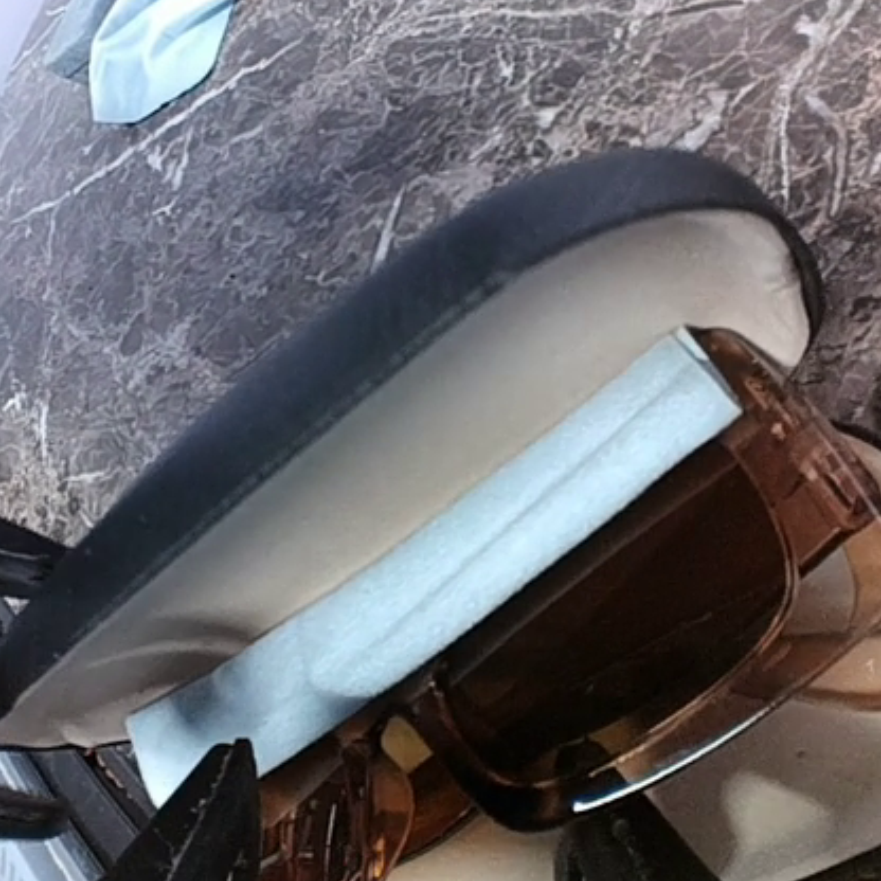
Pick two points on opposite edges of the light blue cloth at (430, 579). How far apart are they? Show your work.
Actual size ≈ 1.3 cm
Endpoints: (405, 543), (466, 629)
Size in pixels = √((466 - 405)² + (629 - 543)²) = 105 px
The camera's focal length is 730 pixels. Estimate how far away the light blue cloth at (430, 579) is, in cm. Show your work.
Depth = focal length × actual size / size in pixels = 730 × 1.3 / 105 = 9.0 cm
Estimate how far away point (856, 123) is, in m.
0.10
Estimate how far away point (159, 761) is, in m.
0.10
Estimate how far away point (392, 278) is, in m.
0.06
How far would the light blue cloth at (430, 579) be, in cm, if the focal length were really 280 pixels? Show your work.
Depth = focal length × actual size / size in pixels = 280 × 1.3 / 105 = 3.5 cm
